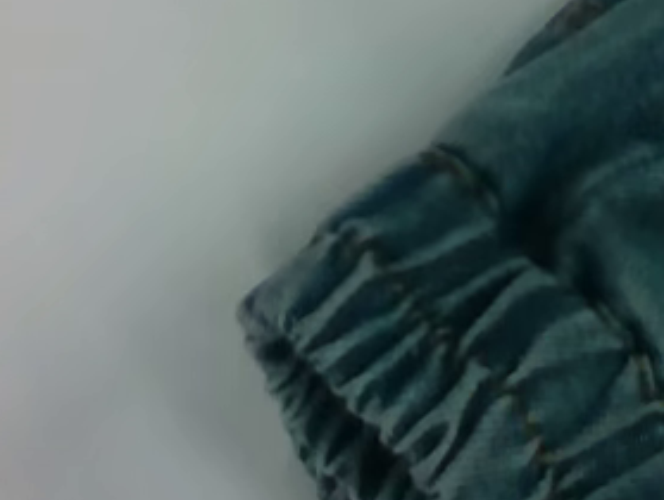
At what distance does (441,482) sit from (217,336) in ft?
0.165

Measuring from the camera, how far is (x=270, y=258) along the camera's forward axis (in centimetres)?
24.1

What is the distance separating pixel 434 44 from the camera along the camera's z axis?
0.266 m

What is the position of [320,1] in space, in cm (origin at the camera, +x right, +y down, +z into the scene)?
(-0.2, -4.6, 27.1)

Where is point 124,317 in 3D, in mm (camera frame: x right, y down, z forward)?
(-33, 11, 234)

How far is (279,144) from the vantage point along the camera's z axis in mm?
254

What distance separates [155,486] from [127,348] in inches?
0.94

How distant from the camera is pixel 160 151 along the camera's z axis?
0.252 metres

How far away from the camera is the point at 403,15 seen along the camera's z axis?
27.0 centimetres

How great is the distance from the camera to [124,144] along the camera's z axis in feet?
0.826

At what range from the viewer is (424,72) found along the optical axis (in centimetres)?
26.3

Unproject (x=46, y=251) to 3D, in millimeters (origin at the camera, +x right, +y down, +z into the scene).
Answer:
(-46, 0, 239)

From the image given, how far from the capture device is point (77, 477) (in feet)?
0.721

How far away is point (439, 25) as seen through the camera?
0.268 metres
